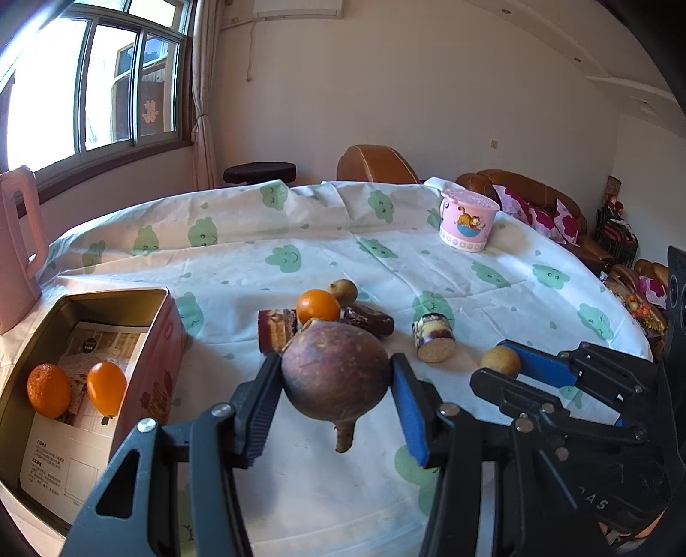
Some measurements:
- In the actual world, the surface at (509, 164) is how far from the surface at (498, 158)? (Unit: meters) Return JSON.
- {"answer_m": 0.165}
- ok so the surface at (318, 447) and the surface at (224, 204), which one is further away from the camera in this shot
Return JSON.
- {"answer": "surface at (224, 204)"}
- How much farther than the surface at (385, 468) is the surface at (498, 158) from the camera? (Unit: meters) Return JSON.
- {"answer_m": 2.027}
- Which is farther away in this picture, the surface at (335, 139) or the surface at (423, 359)? Return JSON.
- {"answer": "surface at (335, 139)"}
- How far into the scene is the surface at (509, 164), counting from the camera? (Unit: meters) Return JSON.
- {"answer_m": 2.178}
- Please determine how far apart the surface at (224, 204) and the surface at (335, 139) are. (Unit: meters) Return JSON.
- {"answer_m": 2.172}
